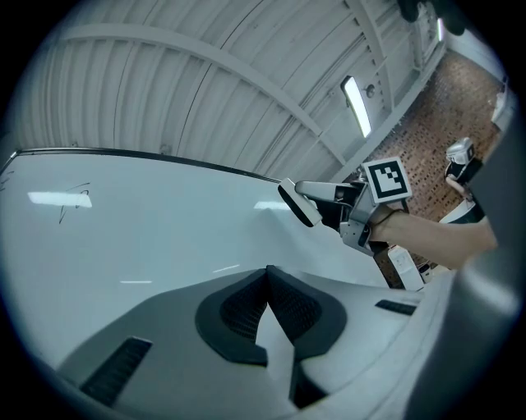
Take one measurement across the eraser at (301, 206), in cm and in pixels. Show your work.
Actual span ≈ 10.8 cm
Edge pixels: (279, 183), (317, 223)
Span in the image = √((317 − 279)² + (223 − 183)²) = 55 px
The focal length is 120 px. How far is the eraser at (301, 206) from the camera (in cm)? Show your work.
Depth = focal length × actual span ÷ span in the image = 120 × 10.8 ÷ 55 = 23.6 cm
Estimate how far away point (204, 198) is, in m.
0.194
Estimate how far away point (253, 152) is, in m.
1.546
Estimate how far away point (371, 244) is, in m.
0.166
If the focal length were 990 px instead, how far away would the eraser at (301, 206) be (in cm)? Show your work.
Depth = focal length × actual span ÷ span in the image = 990 × 10.8 ÷ 55 = 194.4 cm
